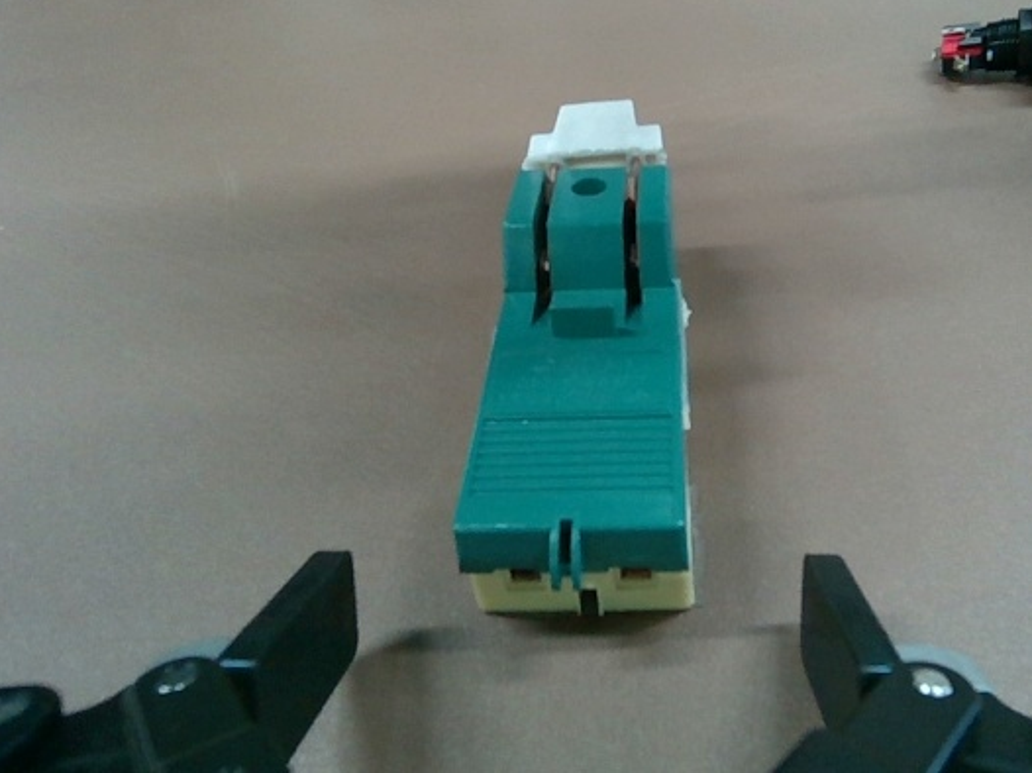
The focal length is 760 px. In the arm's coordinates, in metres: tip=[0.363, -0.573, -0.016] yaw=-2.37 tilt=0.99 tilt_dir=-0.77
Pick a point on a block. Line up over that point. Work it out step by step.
Block: at (581, 420)
Spot straight below the gripper: (578, 598)
Error right in the image ≈ 0.004 m
Error up in the image ≈ 0.017 m
Image right, in the arm's axes = (cos(yaw), sin(yaw)) = (cos(-2.37), sin(-2.37)) = (-0.717, -0.697)
Image up, in the arm's axes = (-sin(yaw), cos(yaw)) = (0.697, -0.717)
Move = error right * image right + error up * image up = 0.004 * (-0.717, -0.697) + 0.017 * (0.697, -0.717) = (0.009, -0.015) m
New position = tip + move = (0.363, -0.573) + (0.009, -0.015) = (0.372, -0.588) m
Distance to move = sqrt(0.009^2 + (-0.015)^2) = 0.017 m
Already lined up (within 0.02 m)? 0.017 < 0.02, so yes
